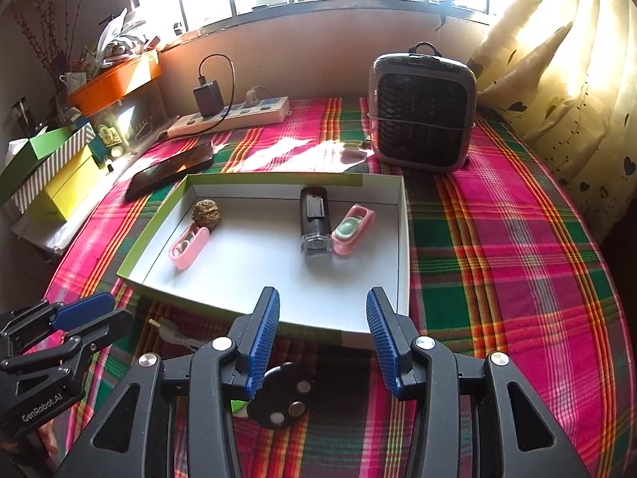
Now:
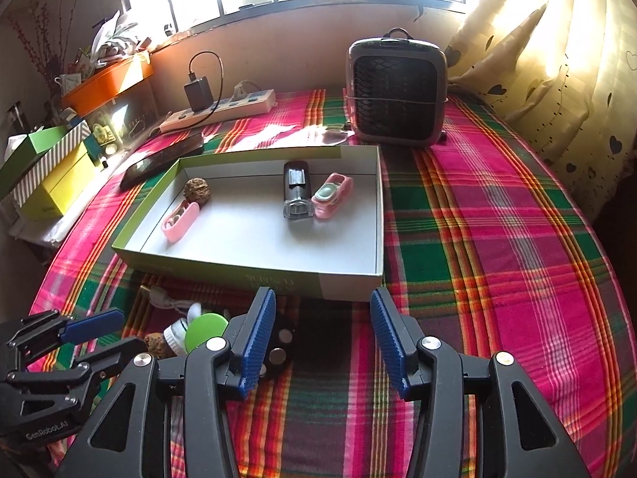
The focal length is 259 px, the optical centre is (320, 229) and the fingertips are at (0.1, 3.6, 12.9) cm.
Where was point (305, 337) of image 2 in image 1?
[322, 383]
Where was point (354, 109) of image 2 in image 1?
[376, 128]
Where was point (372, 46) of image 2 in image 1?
[400, 63]
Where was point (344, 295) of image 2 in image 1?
[364, 346]
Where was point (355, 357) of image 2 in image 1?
[372, 405]
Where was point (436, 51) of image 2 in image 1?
[466, 72]
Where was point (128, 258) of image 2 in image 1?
[134, 285]
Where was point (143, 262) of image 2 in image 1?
[149, 292]
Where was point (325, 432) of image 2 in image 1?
[339, 474]
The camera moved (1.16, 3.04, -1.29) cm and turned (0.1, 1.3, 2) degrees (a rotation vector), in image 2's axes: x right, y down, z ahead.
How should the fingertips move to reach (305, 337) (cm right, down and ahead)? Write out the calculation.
Same point in image 1: (322, 383)
Lens distortion: too large to triangulate
Depth ≈ 15.9 cm
Right of the camera ≈ -1.0 cm
Down from the camera ≈ 7.1 cm
Offset = (right, down, depth) − fingertips = (-1.0, 7.1, 15.9) − (0.1, 3.6, 12.9) = (-1.1, 3.5, 3.0) cm
Between the fingers? no
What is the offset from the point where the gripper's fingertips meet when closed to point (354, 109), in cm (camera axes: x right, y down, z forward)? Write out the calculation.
Same point in image 1: (376, 128)
Lens distortion: too large to triangulate
Depth ≈ 27.9 cm
Right of the camera ≈ 4.0 cm
Down from the camera ≈ -14.0 cm
Offset = (right, down, depth) − fingertips = (4.0, -14.0, 27.9) − (0.1, 3.6, 12.9) = (3.9, -17.6, 15.0) cm
Between the fingers? no
